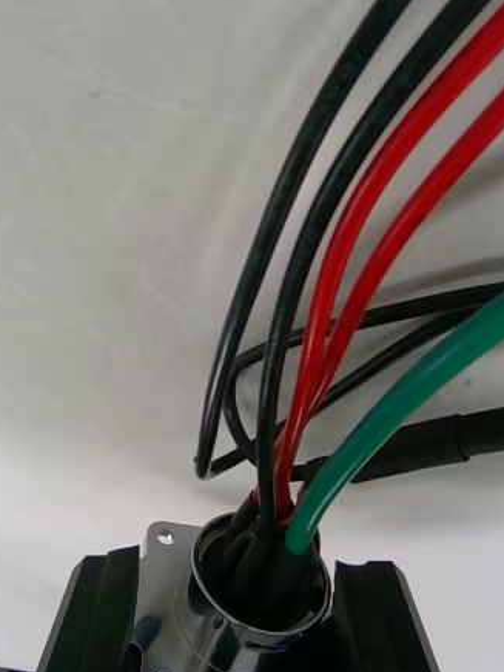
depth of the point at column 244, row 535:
95 mm
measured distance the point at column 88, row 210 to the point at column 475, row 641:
138 mm
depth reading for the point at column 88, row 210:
81 mm
